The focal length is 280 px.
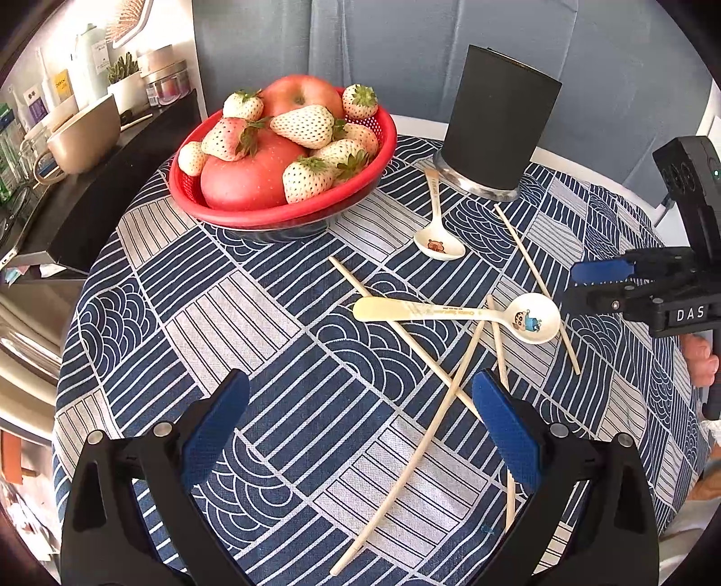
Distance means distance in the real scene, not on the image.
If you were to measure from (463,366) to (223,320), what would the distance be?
0.160 metres

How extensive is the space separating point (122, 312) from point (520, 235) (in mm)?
375

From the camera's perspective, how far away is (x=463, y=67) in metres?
0.294

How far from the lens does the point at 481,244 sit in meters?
0.233

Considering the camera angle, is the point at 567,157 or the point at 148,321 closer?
the point at 148,321

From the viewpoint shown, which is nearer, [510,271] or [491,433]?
[491,433]

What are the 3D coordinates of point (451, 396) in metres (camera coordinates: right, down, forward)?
(0.055, 0.062, 0.152)

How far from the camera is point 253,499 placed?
0.112 m

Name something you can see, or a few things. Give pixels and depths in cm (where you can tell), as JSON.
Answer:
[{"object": "dark side shelf", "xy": [89, 189]}, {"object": "black utensil holder", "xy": [496, 121], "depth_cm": 21.2}, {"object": "bear spoon", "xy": [439, 245], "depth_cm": 22.3}, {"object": "lone chopstick", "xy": [529, 260], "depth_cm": 22.4}, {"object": "blue patterned cloth", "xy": [271, 316], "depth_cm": 17.7}, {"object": "cartoon-boy spoon", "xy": [529, 321], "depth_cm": 18.8}]

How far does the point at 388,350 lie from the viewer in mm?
172

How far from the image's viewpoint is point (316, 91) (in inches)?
6.88

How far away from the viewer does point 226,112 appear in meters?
0.153

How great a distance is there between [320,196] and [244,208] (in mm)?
50

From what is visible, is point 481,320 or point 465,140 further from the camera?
point 465,140

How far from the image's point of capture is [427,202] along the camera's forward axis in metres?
0.260

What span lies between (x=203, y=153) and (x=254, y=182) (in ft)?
0.194

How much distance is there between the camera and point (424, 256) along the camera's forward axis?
217 mm

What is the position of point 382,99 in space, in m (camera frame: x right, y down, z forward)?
(0.036, -0.302, 0.356)
